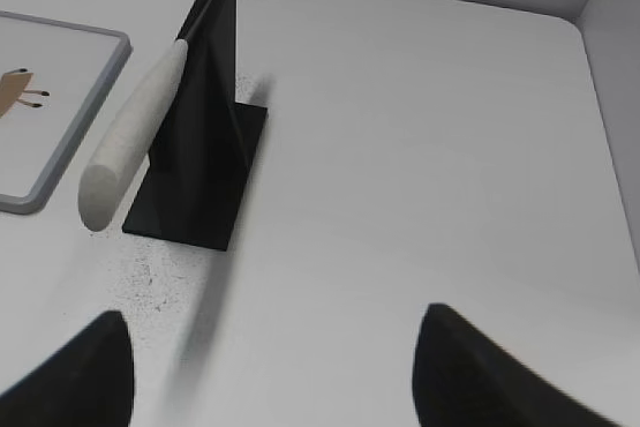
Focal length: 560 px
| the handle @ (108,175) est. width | 2 cm |
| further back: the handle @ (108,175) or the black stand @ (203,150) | the black stand |
